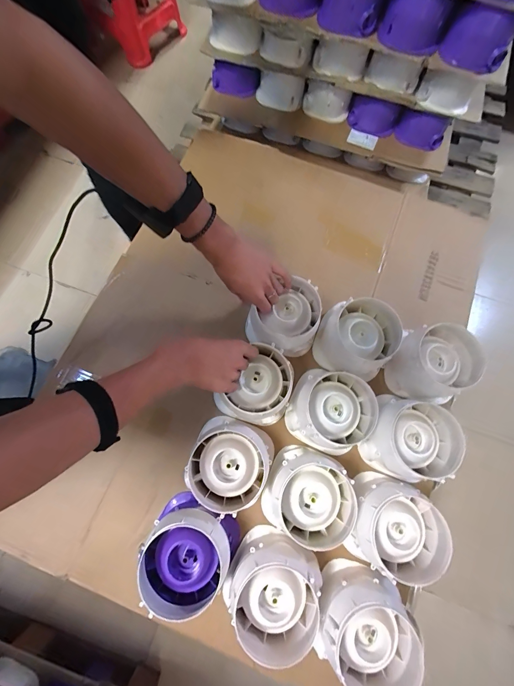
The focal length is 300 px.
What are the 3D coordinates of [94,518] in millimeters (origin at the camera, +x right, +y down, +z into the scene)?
(-276, 297, 507)

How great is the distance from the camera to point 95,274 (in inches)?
44.16

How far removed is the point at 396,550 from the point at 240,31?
47.00 inches

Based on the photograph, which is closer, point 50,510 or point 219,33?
point 50,510

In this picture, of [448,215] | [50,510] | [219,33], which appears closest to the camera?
[50,510]

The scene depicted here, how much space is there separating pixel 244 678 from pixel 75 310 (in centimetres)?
131.1

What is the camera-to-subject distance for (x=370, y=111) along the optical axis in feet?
2.660

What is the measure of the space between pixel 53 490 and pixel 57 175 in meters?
1.220

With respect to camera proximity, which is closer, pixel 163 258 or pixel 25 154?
pixel 163 258

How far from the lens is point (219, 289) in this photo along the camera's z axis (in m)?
0.622

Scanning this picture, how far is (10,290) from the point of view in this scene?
3.578 ft

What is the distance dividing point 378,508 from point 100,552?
0.452m

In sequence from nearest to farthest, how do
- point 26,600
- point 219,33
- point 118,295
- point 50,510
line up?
point 50,510 → point 118,295 → point 219,33 → point 26,600

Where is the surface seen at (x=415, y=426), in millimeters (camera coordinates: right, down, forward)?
(271, 143, 510)

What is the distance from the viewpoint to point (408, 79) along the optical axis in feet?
2.369

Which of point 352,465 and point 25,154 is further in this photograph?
point 25,154

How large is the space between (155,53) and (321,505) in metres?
1.916

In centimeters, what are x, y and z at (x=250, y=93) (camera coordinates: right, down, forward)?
(-1.7, -70.4, 84.2)

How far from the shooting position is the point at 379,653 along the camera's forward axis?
0.419 metres

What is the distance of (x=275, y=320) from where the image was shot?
22.05 inches

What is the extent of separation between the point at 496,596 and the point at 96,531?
113.5 cm

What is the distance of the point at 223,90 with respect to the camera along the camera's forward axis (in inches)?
33.63

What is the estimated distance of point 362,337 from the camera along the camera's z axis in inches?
21.44
